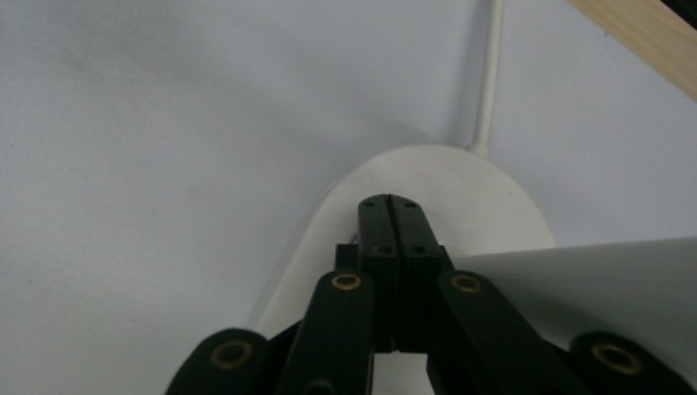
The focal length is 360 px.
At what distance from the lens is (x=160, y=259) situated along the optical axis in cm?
12.2

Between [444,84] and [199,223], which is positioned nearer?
[199,223]

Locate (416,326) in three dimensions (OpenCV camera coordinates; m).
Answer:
(0.015, 0.027, 0.076)

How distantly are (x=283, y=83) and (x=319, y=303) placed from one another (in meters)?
0.108

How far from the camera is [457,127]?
6.53 inches

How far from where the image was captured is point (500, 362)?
50mm

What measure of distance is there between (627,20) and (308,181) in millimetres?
255

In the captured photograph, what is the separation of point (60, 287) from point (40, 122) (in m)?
0.056

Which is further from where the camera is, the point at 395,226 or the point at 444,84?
the point at 444,84

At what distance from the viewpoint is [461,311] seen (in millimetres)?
61

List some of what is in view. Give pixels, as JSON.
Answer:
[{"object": "thin white cord", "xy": [492, 74]}]

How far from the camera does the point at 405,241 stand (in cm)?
7.9

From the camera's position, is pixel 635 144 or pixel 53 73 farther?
pixel 635 144

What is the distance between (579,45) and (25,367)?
0.280m

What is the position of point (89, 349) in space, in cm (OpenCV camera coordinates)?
(-8.1, 4.8, 11.2)

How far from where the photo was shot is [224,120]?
5.39 inches

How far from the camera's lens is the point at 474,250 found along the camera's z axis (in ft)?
0.400

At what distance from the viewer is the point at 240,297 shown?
0.415 ft
